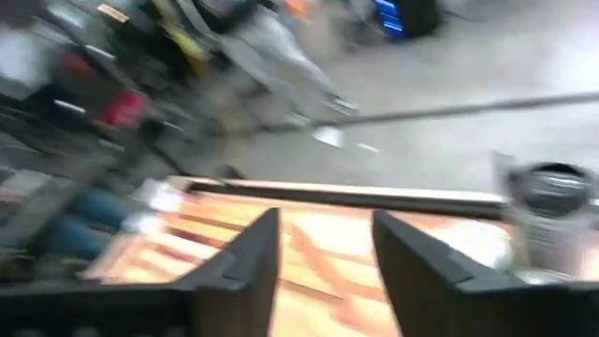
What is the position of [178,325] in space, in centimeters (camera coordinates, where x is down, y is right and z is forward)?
(1.9, -1.5, 3.6)

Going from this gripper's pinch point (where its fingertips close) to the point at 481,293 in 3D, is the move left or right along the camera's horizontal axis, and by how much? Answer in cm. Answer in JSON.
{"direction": "right", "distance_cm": 2.1}

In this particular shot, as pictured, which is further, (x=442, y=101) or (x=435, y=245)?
(x=442, y=101)

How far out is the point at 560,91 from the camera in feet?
5.191

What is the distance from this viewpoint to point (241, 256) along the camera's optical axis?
0.069m

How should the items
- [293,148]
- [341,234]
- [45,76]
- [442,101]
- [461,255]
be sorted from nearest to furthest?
[461,255]
[341,234]
[442,101]
[293,148]
[45,76]

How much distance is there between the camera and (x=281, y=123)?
2.738m

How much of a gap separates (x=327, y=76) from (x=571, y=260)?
289.9cm

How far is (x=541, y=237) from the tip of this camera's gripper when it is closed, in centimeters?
26.7

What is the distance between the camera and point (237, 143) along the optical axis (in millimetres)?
2850

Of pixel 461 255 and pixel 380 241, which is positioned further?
pixel 380 241

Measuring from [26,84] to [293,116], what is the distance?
2.382 meters

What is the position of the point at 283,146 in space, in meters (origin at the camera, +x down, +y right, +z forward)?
(-0.176, -0.180, 2.456)

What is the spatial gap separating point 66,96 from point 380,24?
3.104m

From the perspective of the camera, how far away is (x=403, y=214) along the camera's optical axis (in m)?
0.460

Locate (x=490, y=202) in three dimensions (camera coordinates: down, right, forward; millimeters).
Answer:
(46, 246, 399)

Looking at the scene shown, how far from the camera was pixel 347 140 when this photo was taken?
2.120m

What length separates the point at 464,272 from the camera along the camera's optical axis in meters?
0.063

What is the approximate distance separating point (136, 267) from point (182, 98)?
3.547 meters

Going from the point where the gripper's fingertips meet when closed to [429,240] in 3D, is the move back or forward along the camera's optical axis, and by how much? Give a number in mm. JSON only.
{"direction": "back", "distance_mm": 29}

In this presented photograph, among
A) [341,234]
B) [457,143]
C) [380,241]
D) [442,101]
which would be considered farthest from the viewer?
[442,101]

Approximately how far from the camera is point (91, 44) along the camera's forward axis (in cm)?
298.8

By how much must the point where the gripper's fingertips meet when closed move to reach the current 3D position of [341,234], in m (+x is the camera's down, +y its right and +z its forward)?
(0.089, 0.047, 0.384)

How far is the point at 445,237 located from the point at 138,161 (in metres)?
3.646

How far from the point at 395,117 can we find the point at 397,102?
0.173 m

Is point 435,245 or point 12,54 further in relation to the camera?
point 12,54

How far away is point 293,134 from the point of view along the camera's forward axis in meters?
2.518
